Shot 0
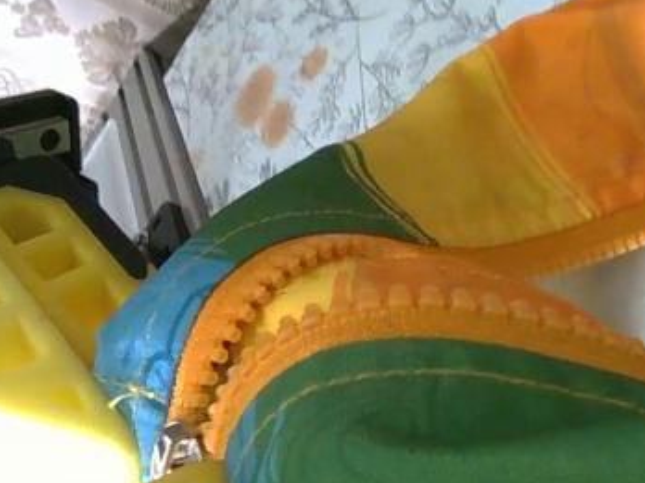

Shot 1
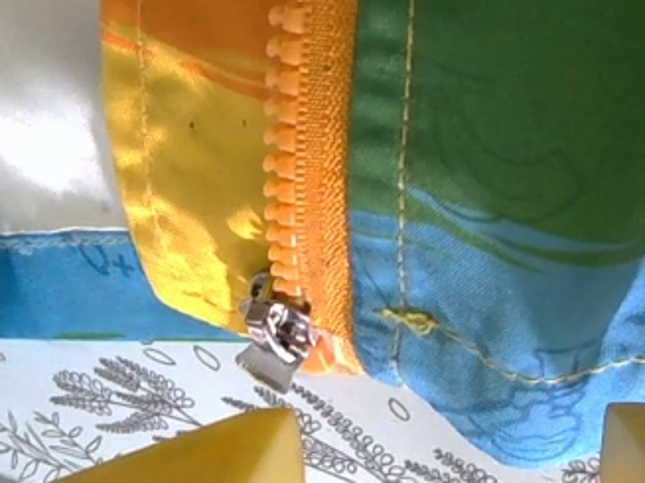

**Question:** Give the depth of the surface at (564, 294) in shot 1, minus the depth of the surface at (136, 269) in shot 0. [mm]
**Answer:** -49 mm.

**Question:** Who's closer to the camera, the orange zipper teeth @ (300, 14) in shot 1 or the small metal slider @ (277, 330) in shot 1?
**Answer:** The orange zipper teeth.

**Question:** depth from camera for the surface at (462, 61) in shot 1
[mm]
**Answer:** About 79 mm.

